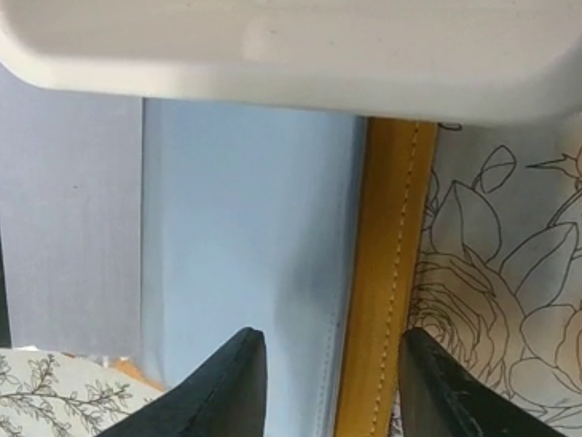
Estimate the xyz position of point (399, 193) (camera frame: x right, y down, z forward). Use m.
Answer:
(0.023, -0.005, 0.142)

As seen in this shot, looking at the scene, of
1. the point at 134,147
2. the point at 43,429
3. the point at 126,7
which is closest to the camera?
the point at 126,7

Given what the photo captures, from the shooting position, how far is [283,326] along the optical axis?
161 millimetres

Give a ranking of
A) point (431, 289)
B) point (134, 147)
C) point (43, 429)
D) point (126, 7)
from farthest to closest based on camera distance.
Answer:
point (43, 429) > point (134, 147) > point (431, 289) > point (126, 7)

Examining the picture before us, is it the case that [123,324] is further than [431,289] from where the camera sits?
Yes

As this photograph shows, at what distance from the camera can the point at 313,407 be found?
16.1 cm

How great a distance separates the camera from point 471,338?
14.8 cm

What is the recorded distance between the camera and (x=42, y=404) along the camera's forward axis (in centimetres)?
23.8

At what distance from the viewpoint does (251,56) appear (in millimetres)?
88

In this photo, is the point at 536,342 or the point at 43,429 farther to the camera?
the point at 43,429

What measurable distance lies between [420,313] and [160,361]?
0.246 ft

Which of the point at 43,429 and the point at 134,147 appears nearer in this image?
the point at 134,147

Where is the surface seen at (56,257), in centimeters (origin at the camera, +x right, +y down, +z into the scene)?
(-5.9, 1.0, 18.0)

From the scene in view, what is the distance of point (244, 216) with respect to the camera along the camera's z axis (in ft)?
0.52

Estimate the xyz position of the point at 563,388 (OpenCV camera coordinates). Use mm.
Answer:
(57, 36, 139)

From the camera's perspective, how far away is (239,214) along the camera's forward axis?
160 millimetres

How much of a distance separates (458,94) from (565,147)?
65 mm

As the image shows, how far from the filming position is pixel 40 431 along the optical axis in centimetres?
24.4

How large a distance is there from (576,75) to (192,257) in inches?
4.72

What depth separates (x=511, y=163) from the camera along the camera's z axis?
5.29 inches

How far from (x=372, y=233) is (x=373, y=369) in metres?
0.03

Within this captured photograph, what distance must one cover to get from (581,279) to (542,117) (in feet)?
0.24

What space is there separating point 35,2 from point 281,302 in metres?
0.08
